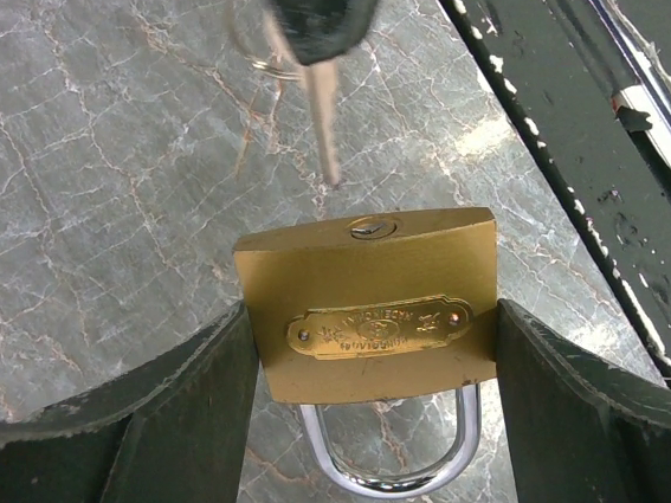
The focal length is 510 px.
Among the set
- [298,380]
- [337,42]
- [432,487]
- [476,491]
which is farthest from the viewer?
[476,491]

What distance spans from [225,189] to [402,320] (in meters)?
0.115

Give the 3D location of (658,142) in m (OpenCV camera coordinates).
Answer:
(0.146, -0.049, 0.217)

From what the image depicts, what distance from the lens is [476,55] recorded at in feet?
0.742

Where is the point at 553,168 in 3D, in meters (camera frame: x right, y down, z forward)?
(0.096, -0.037, 0.217)

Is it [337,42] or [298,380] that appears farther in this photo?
[298,380]

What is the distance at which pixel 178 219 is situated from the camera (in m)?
0.215

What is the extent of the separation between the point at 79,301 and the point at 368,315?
0.441 ft

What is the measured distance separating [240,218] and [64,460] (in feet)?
0.529

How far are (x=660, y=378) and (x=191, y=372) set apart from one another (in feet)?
0.645

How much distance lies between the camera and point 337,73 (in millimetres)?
223

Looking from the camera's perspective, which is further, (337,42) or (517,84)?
(517,84)

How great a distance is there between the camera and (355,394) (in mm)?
142

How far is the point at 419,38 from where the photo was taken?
22.7 cm

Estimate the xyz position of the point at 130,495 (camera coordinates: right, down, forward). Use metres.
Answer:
(-0.028, 0.033, 0.072)

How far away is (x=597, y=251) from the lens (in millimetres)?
212

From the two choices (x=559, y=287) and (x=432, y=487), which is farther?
(x=559, y=287)

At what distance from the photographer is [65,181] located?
0.218 meters

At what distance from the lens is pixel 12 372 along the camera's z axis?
0.207 m

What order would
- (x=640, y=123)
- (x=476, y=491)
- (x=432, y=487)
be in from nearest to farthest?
(x=432, y=487), (x=476, y=491), (x=640, y=123)

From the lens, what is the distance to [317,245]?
4.94 inches

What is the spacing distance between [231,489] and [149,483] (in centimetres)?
4.4

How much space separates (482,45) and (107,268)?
18.7cm
